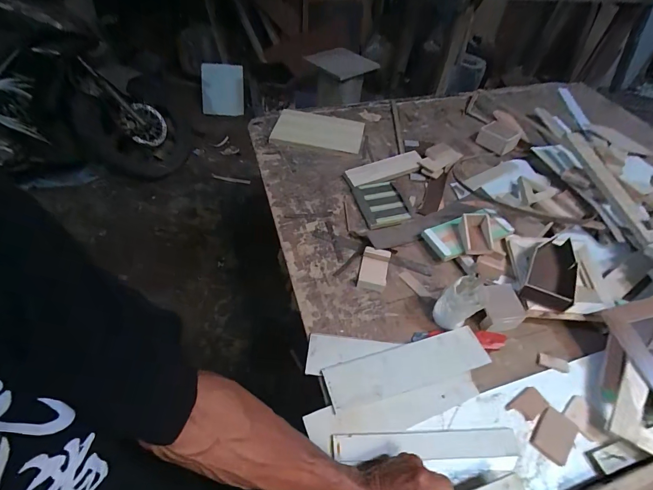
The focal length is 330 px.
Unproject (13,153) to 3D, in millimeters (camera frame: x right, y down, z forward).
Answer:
(-1328, -387, 1394)

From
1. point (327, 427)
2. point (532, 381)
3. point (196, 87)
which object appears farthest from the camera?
point (196, 87)

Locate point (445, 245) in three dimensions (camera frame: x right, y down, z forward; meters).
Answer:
(0.236, 0.000, 0.652)

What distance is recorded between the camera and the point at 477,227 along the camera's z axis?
0.666 meters

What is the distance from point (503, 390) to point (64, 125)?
1861 millimetres

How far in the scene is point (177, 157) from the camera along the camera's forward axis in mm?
1828

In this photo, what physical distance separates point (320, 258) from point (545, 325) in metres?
0.422

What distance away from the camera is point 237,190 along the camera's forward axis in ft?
5.768

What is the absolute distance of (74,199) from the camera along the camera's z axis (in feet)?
4.858

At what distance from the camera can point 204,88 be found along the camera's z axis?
201.4 cm

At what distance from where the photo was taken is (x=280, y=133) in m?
0.855

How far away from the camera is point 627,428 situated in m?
0.444

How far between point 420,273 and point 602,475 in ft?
1.227

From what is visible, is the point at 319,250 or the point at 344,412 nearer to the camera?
the point at 344,412

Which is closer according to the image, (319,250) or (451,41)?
(319,250)

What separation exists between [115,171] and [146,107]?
1.130ft

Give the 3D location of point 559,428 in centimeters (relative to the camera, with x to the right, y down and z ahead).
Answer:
(33.8, 26.6, 47.6)

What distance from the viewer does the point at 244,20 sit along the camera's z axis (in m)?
1.978

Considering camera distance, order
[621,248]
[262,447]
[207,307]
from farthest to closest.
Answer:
[207,307] > [621,248] > [262,447]

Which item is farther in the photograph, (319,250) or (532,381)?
(319,250)

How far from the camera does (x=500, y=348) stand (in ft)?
1.794

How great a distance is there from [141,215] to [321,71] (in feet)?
4.027

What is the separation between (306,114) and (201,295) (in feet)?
2.943
